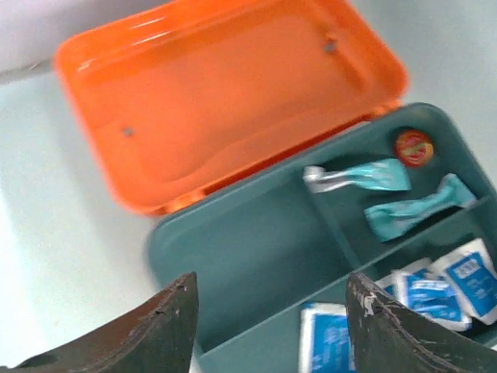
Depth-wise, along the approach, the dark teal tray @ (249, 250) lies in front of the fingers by 3 in.
